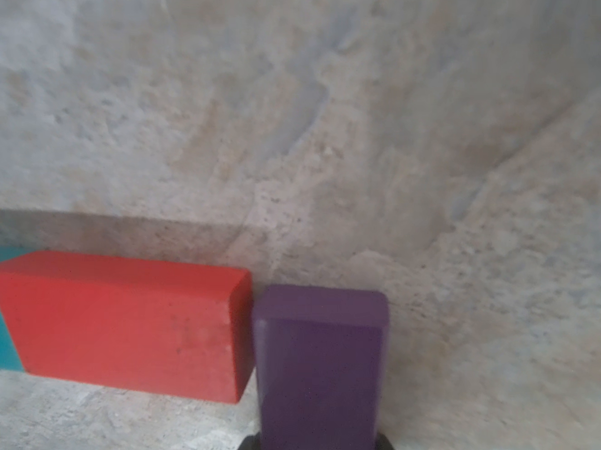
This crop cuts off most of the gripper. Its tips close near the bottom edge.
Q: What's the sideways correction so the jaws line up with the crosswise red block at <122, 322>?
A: I'd say 46 millimetres to the left.
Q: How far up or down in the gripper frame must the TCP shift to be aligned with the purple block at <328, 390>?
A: You need 32 millimetres up.
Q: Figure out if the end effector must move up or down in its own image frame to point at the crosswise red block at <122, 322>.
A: Up in the wrist-cam view.
